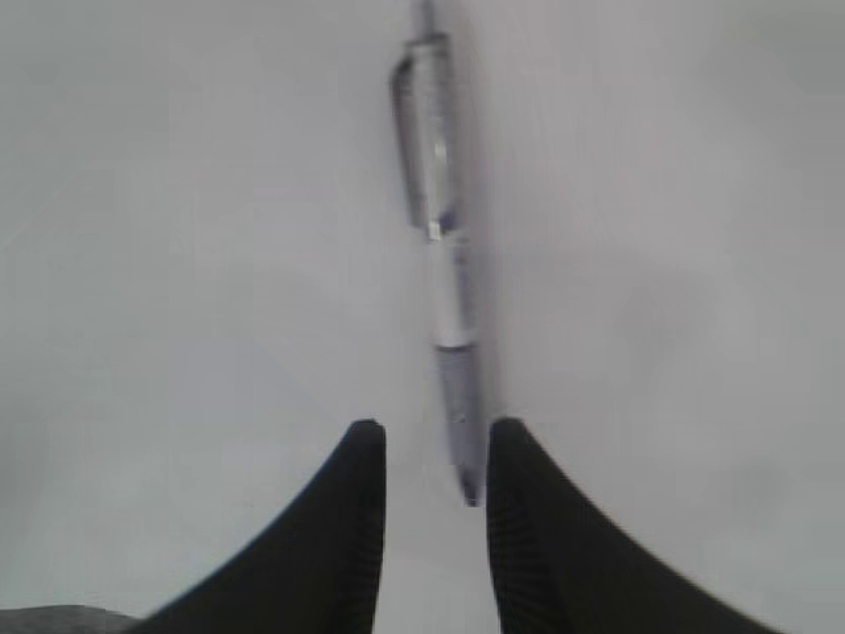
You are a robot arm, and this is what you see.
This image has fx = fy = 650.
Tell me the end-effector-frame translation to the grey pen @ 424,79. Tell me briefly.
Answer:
0.2 centimetres left, 6.4 centimetres up and 7.6 centimetres forward from the fingertips.
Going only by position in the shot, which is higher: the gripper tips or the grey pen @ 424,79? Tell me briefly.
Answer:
In the shot, the grey pen @ 424,79 appears higher than the gripper tips.
